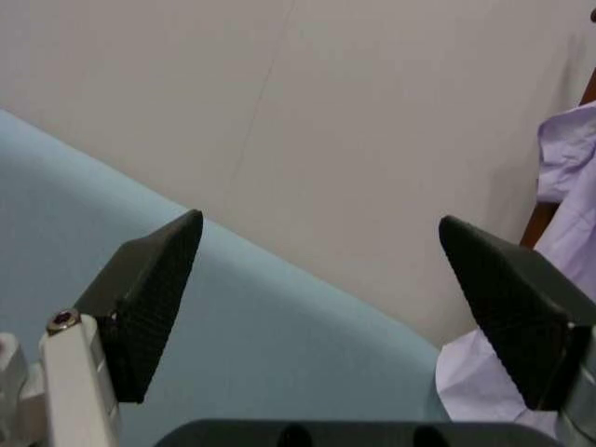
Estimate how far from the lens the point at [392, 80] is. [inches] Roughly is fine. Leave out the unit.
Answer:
28
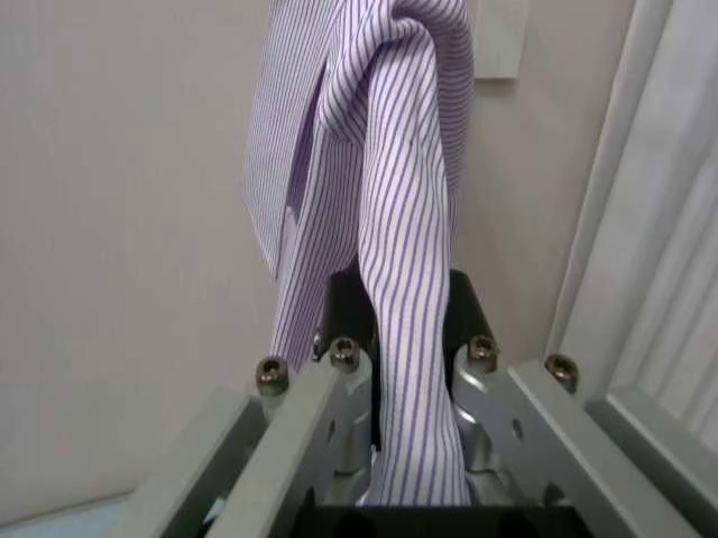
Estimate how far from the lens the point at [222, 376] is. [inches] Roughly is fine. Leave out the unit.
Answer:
26
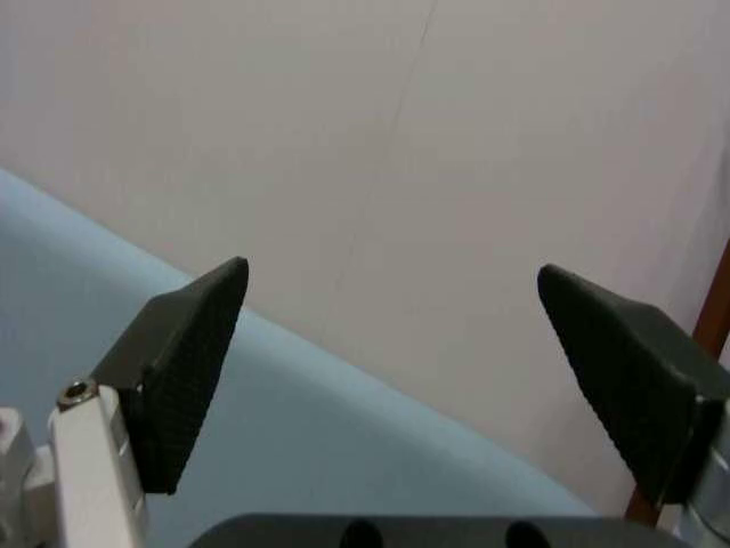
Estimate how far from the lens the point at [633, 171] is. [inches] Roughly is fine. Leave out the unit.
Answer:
32
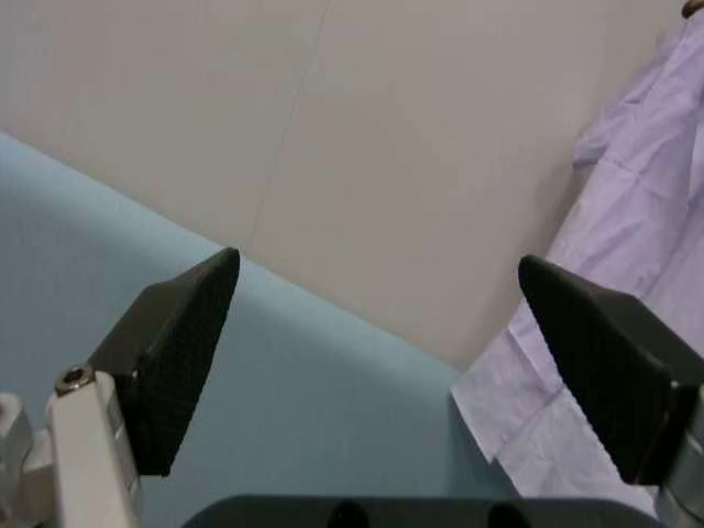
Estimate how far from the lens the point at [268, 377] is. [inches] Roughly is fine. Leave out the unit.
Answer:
24
